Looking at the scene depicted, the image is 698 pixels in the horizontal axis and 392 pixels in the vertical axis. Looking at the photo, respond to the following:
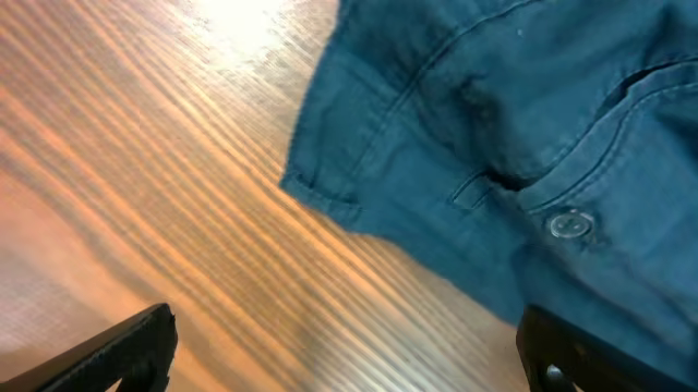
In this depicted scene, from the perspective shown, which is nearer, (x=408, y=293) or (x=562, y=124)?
(x=562, y=124)

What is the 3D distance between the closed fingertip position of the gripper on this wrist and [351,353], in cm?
15.3

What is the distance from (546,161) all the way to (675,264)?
8.4 centimetres

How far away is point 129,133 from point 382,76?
148mm

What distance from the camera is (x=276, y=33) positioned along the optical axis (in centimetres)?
19.7

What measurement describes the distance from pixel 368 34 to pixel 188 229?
152mm

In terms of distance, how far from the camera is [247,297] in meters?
0.22

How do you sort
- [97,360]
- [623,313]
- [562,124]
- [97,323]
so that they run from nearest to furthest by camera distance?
[97,360]
[562,124]
[623,313]
[97,323]

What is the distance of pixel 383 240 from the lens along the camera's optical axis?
21.9 cm

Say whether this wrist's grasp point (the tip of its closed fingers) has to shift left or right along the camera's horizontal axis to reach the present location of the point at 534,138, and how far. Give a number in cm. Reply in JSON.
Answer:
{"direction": "right", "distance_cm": 8.0}

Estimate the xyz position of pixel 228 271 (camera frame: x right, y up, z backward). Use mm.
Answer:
(-75, -46, -220)

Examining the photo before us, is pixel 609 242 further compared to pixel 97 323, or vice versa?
pixel 97 323

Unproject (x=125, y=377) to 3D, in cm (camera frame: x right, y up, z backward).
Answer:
(-5.0, -4.0, -7.8)

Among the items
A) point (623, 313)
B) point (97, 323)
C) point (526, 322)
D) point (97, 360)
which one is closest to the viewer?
point (97, 360)

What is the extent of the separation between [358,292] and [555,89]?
0.506 ft

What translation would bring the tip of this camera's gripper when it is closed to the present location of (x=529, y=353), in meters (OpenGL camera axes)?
(0.047, -0.006, 0.005)

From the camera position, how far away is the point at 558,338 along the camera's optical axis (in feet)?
0.26

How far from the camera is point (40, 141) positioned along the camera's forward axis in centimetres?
20.2

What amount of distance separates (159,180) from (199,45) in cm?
8.1

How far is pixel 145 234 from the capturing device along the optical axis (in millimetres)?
214

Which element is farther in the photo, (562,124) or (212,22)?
(212,22)

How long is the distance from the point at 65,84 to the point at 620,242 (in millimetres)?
299

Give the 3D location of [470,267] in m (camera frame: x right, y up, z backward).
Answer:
(0.073, -0.042, -0.211)

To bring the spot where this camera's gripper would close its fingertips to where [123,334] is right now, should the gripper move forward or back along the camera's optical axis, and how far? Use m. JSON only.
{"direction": "back", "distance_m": 0.021}

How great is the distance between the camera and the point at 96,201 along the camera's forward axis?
0.21 m

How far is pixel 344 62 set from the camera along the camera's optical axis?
0.612ft

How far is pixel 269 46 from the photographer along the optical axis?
0.20 meters
